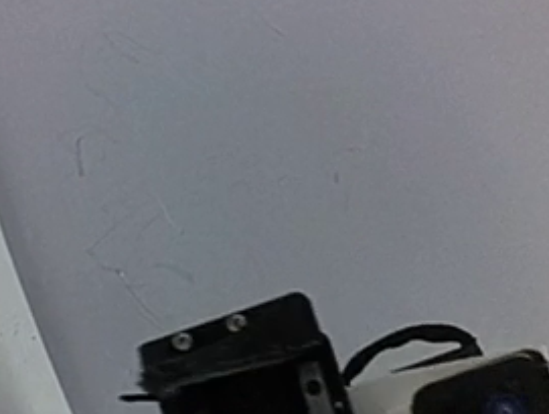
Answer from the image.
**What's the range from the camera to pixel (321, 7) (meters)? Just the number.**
0.746

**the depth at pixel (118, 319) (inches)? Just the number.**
31.6

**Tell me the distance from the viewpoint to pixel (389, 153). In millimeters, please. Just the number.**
756

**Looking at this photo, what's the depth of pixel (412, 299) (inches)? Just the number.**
30.3

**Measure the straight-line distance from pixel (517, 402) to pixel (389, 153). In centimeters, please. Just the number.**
54.7

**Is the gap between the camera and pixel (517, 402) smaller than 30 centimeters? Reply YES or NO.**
YES

